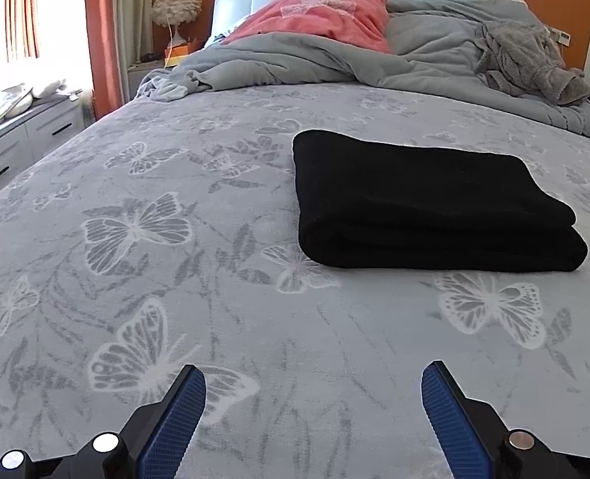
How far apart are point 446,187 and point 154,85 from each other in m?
0.896

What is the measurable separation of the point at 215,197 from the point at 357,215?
0.184m

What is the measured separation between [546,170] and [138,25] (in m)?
2.196

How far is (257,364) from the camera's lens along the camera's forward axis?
0.715 feet

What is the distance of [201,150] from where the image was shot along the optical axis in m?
0.514

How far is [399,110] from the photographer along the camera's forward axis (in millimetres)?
771

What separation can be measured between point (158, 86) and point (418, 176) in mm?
814

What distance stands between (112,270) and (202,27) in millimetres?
1997

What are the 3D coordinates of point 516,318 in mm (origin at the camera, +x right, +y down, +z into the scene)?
(186, 62, 252)

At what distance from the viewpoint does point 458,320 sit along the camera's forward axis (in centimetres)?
25.1

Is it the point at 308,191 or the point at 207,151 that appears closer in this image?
the point at 308,191

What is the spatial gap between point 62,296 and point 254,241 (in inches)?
7.19

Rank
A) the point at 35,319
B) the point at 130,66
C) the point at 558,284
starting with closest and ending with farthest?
the point at 35,319
the point at 558,284
the point at 130,66

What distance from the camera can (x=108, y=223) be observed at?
35.0 cm

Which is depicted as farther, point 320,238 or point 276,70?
point 276,70

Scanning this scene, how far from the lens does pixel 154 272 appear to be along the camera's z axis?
287 mm

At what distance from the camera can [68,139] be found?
1503 mm

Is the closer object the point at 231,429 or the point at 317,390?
the point at 231,429

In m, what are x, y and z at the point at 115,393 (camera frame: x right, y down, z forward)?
(-0.117, 0.095, 0.192)

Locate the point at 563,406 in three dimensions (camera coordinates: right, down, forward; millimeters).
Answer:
(191, 114, 179)

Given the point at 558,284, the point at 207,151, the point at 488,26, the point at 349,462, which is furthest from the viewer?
the point at 488,26

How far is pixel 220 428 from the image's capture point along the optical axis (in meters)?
0.179

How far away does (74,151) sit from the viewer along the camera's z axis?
1.800 ft
